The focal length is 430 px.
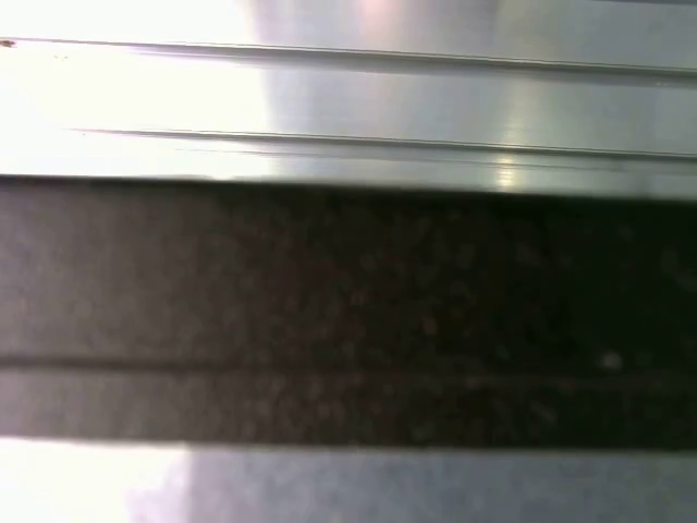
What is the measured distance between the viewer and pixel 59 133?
190 mm

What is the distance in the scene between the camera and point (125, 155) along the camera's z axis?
0.190 metres

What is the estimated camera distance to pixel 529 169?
190 mm

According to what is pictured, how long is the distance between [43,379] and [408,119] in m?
0.183

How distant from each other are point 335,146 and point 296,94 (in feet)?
0.094

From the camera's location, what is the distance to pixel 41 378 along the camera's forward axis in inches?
6.54

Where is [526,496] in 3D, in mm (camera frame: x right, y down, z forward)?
(71, 92, 171)

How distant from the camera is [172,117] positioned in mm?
189

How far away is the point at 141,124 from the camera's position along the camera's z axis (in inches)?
7.48

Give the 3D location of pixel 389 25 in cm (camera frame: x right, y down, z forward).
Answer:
(1.8, -10.4, 18.4)

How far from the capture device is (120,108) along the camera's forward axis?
189 millimetres

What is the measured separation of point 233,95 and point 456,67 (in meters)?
0.099

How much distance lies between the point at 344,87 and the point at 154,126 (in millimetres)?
86

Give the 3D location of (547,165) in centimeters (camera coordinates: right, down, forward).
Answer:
(8.8, -4.5, 19.0)

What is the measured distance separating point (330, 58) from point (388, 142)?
0.144 feet

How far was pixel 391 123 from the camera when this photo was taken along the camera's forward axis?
18.9 cm

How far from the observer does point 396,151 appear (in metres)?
0.189

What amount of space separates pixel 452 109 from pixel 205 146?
0.111 m
